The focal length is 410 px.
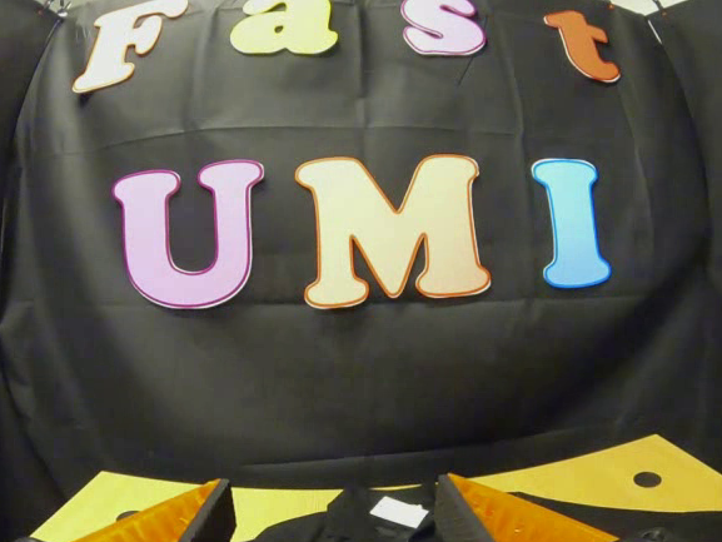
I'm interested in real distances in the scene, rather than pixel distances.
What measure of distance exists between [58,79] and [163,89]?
32.4cm

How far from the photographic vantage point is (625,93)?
0.705 metres

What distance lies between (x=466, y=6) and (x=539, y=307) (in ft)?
2.607

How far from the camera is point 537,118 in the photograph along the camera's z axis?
2.319ft

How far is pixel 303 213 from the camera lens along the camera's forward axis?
2.209 feet

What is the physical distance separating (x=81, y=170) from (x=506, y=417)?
3.410ft

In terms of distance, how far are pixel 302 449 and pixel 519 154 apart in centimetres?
78.9

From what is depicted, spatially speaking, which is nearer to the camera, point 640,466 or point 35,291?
point 640,466

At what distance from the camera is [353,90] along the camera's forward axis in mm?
678

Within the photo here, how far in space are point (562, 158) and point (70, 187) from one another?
0.995 m

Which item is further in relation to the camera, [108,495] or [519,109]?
[519,109]

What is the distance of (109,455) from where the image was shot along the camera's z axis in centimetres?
67.6

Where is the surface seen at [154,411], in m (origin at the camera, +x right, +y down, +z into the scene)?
(-0.416, 0.320, 0.676)

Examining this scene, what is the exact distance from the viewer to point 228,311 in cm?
67.0

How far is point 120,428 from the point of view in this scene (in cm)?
67.4

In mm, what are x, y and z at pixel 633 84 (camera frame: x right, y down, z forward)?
(678, -529, 698)

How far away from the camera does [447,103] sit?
696mm

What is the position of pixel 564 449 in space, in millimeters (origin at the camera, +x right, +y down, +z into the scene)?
(441, 419, 679)

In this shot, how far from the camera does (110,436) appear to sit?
2.208 feet

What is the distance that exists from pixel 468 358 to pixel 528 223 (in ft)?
1.038
